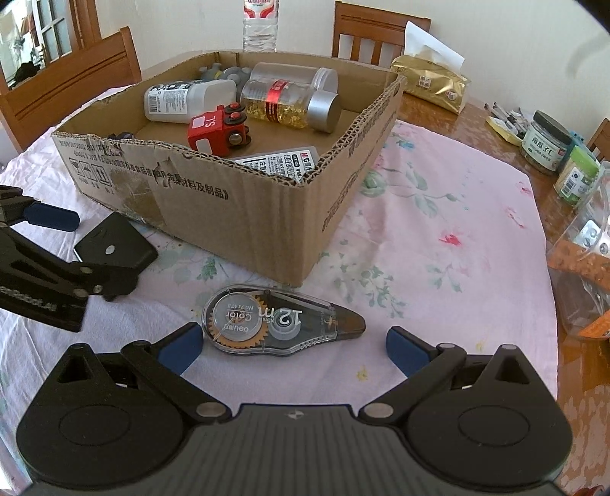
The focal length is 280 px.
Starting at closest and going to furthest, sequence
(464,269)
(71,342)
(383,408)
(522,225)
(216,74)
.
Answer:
(383,408) < (71,342) < (464,269) < (522,225) < (216,74)

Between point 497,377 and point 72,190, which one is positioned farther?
point 72,190

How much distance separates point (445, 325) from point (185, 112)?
0.28 meters

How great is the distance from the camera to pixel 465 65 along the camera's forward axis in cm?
79.9

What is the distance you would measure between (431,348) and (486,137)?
1.279ft

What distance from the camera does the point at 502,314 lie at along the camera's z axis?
6.15 inches

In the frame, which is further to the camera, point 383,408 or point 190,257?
point 190,257

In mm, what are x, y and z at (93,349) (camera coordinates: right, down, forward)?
(-126, 54, 138)

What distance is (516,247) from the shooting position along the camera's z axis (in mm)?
192

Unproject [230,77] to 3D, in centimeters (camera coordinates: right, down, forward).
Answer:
(-7.4, -21.2, 27.1)

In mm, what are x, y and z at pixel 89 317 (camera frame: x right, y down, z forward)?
(-137, 37, 150)

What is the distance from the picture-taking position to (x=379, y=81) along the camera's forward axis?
252mm

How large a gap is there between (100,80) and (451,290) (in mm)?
788

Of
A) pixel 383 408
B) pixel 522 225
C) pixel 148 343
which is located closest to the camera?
pixel 383 408

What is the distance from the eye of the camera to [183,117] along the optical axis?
0.24m

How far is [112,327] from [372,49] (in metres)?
1.25

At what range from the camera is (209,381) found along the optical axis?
0.13 m

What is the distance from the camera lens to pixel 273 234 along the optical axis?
12.7 cm

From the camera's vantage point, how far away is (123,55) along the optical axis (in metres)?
0.46

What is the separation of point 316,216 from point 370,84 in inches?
9.03

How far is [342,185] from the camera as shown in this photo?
15.1 cm

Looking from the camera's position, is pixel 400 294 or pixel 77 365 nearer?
pixel 77 365

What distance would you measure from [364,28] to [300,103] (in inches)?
39.93
